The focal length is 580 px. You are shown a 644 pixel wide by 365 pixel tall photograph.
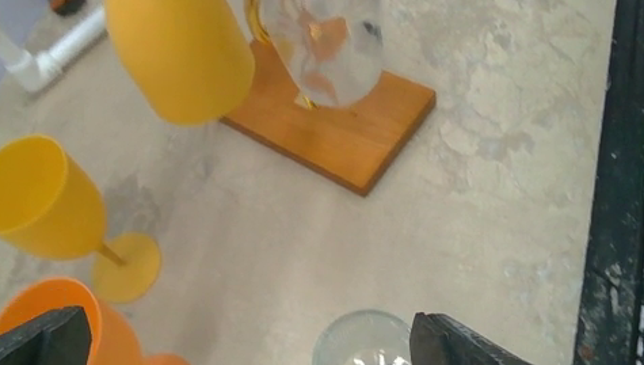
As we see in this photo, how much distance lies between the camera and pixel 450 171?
529 mm

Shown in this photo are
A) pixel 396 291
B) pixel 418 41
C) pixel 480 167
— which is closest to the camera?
pixel 396 291

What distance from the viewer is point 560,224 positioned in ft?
1.586

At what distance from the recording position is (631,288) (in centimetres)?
44.6

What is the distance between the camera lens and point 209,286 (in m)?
0.516

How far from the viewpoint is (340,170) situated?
20.87 inches

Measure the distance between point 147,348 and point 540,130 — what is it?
39.7cm

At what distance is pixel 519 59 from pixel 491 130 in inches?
3.39

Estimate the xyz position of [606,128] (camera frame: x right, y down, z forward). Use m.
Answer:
(0.243, -0.045, 0.522)

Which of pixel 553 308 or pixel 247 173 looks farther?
pixel 247 173

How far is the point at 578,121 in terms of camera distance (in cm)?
53.0

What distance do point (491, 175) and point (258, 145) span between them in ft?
0.734

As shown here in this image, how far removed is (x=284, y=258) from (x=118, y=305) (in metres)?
0.163

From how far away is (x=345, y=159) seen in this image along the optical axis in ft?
1.756

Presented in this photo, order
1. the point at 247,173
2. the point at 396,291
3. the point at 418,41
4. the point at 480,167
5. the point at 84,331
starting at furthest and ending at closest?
the point at 418,41, the point at 247,173, the point at 480,167, the point at 396,291, the point at 84,331

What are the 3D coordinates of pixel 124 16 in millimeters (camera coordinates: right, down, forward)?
(-110, -91, 323)

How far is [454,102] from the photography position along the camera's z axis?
0.567 m

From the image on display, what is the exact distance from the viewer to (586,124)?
0.528m

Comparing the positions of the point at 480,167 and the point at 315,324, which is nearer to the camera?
the point at 315,324

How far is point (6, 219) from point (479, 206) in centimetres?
38.0

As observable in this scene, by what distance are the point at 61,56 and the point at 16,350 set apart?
0.675 m

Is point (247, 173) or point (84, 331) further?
point (247, 173)

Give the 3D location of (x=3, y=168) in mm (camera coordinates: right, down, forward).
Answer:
(-244, -11, 429)
